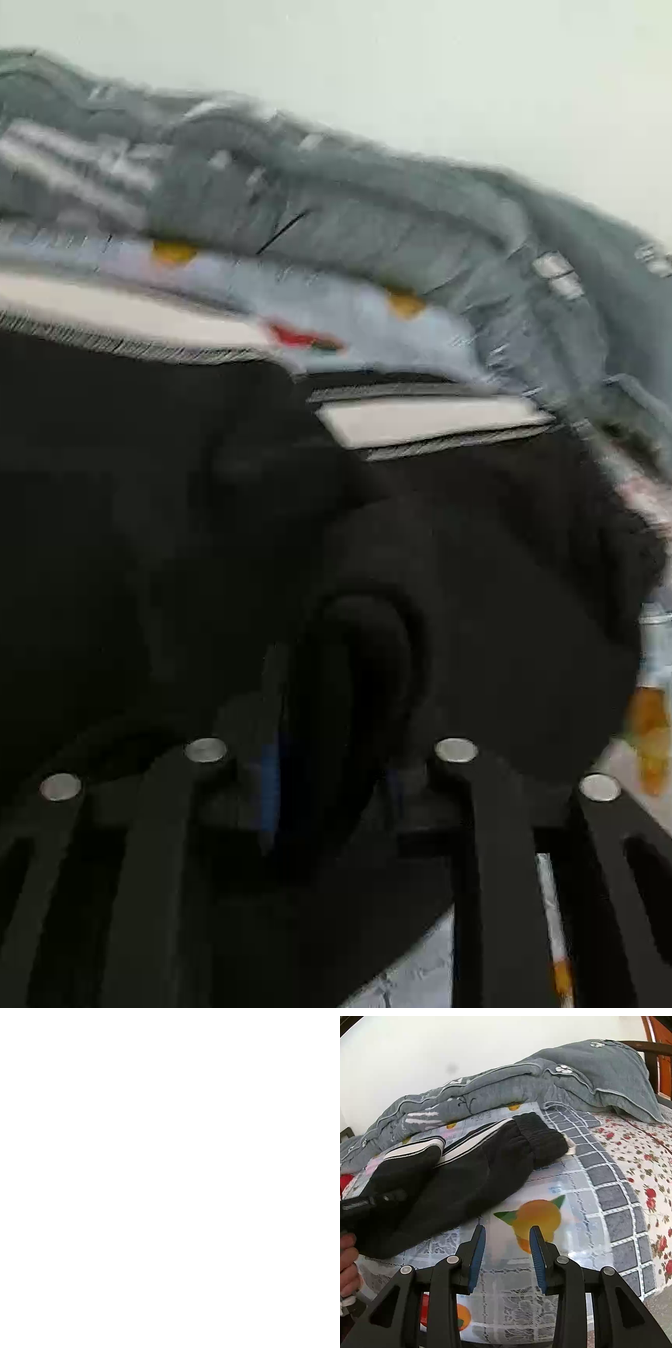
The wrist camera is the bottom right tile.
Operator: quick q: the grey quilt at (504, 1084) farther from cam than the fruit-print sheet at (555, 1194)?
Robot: Yes.
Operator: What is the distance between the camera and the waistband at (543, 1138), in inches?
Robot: 8.8 inches.
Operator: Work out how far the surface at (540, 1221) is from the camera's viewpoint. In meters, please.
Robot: 0.166 meters.
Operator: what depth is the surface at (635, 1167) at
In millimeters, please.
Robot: 177 millimeters.
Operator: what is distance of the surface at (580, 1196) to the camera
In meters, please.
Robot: 0.172 meters.
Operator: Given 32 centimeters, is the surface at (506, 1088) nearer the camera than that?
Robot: No.
